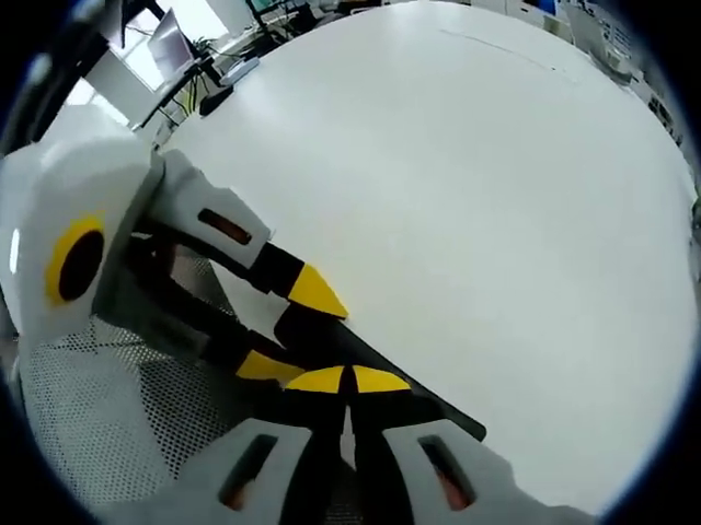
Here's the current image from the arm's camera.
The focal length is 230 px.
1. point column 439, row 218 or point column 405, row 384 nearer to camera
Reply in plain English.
Measured from the camera, the closer of point column 439, row 218 and point column 405, row 384 is point column 405, row 384.
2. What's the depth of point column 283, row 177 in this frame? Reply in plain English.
In camera coordinates, point column 283, row 177 has a depth of 8.3 in.
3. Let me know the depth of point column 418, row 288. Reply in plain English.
Relative to the camera, point column 418, row 288 sits at a depth of 5.7 in.
